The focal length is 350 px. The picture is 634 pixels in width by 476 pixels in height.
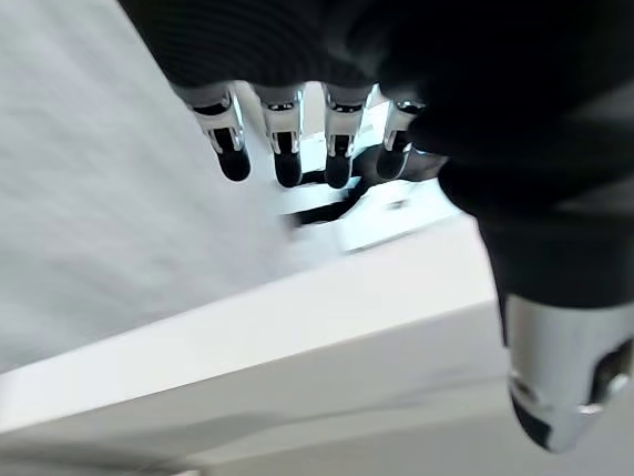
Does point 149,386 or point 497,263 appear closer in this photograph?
point 497,263

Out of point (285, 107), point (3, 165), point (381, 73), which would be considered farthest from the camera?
point (3, 165)

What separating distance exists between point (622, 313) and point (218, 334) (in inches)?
16.32

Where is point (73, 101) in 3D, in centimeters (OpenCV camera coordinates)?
(-65.2, -36.4, 98.7)

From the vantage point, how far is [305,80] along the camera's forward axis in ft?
0.26

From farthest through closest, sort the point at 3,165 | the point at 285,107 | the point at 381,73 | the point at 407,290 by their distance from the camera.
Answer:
the point at 3,165 → the point at 407,290 → the point at 285,107 → the point at 381,73

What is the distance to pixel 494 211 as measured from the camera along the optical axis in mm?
61

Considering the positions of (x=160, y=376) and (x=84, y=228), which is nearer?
(x=160, y=376)

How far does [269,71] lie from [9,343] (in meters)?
0.81

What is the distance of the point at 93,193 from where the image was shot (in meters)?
0.93

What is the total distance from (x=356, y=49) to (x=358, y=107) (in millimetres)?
108

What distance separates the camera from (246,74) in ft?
0.25

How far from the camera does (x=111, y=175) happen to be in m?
1.01

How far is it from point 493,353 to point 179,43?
47.8 centimetres

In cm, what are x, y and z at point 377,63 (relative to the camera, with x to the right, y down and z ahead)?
(1.1, -3.0, 6.2)

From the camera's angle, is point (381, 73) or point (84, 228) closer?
point (381, 73)

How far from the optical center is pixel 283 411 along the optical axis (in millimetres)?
537

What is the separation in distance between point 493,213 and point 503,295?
2.3 centimetres

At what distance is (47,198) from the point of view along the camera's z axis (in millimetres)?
810

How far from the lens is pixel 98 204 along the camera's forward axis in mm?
930

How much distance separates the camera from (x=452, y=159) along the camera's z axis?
0.06 m

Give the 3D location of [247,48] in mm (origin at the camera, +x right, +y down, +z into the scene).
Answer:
(-13, -36, 70)

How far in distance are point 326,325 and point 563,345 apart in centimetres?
31.6
